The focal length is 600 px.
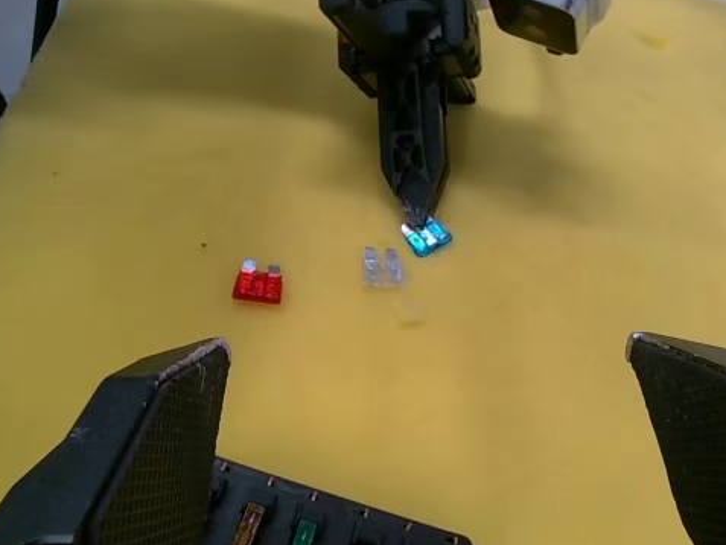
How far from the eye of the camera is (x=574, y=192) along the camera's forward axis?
0.28 metres

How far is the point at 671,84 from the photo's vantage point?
0.34 m

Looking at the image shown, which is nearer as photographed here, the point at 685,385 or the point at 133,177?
the point at 685,385

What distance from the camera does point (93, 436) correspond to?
0.07 meters

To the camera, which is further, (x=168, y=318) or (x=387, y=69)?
(x=387, y=69)

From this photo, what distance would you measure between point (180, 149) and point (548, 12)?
0.518ft

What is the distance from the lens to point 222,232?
0.788 ft

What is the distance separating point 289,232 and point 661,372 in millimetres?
175

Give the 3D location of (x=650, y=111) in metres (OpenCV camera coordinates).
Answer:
(0.158, -0.088, 0.325)

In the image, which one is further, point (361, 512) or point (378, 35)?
point (378, 35)

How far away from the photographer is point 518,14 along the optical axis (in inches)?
9.19

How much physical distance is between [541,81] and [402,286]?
16.0cm

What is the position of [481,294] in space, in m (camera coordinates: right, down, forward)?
(0.049, 0.009, 0.244)

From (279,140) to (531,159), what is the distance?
12.2 centimetres

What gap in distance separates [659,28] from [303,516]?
1.192ft

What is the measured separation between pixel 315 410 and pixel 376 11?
0.16 m

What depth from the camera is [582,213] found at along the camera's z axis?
277mm

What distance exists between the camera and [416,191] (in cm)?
25.5

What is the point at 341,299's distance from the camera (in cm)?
23.3

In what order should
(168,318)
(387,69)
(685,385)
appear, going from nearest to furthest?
(685,385) < (168,318) < (387,69)

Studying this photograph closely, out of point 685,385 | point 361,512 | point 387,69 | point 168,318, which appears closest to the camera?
point 685,385

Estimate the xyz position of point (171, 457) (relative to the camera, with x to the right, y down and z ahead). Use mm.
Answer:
(-24, 23, 74)

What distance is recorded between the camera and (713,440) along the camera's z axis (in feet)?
0.25
